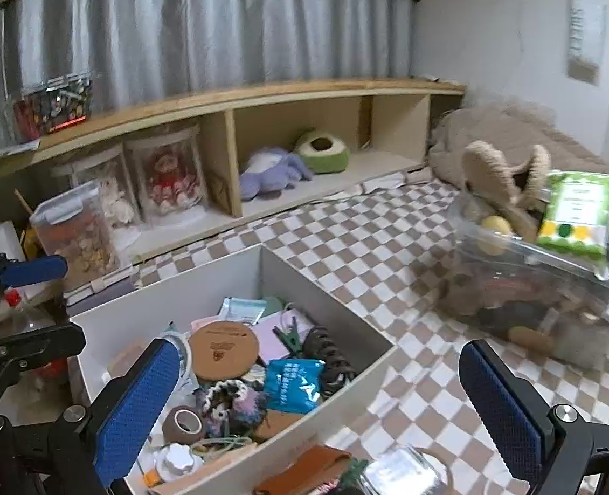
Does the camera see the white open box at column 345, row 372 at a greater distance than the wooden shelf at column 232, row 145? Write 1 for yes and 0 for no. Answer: 0
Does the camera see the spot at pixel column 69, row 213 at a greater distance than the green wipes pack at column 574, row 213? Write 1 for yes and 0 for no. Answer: 1
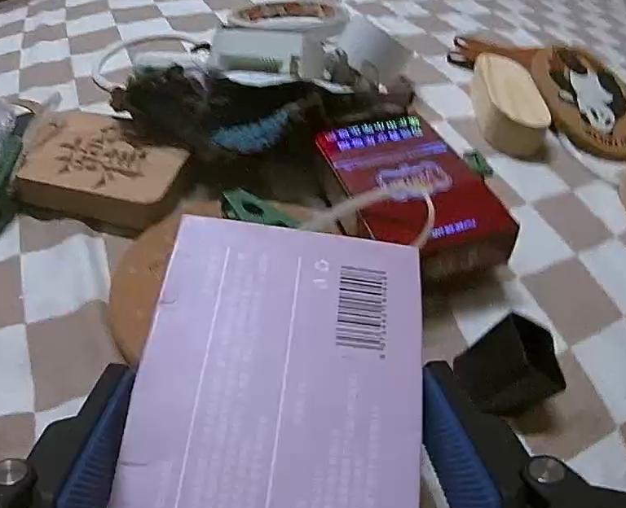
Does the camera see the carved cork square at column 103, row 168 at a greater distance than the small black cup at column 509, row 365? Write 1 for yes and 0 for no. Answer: 1
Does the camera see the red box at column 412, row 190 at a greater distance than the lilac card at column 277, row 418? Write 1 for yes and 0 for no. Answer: 1
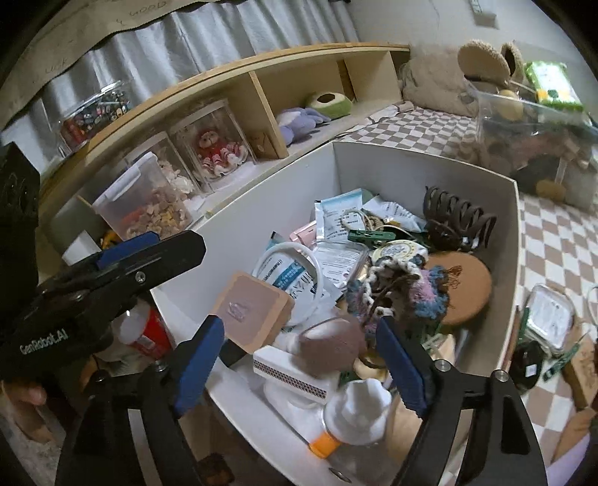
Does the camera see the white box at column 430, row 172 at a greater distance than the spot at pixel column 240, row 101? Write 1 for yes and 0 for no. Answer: 0
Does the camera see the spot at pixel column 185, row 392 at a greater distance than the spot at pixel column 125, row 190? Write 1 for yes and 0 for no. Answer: 0
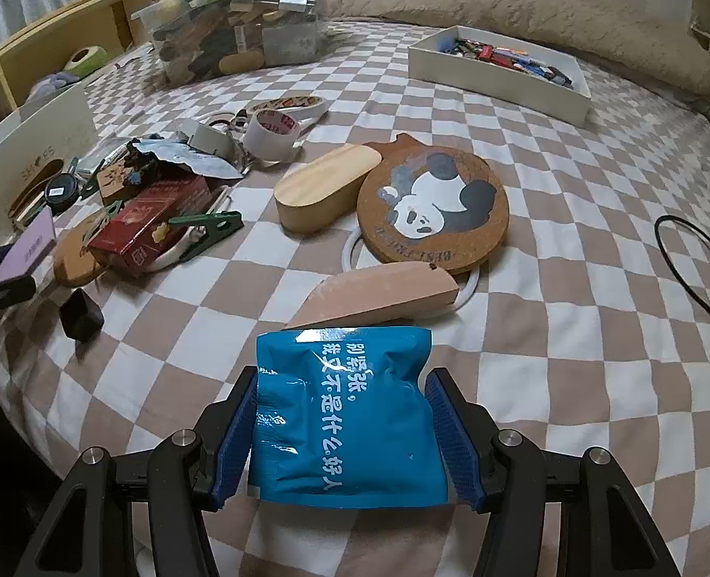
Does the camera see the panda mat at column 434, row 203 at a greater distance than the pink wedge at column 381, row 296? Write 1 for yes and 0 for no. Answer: 1
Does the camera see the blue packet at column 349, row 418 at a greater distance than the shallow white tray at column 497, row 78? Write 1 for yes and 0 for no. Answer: 0
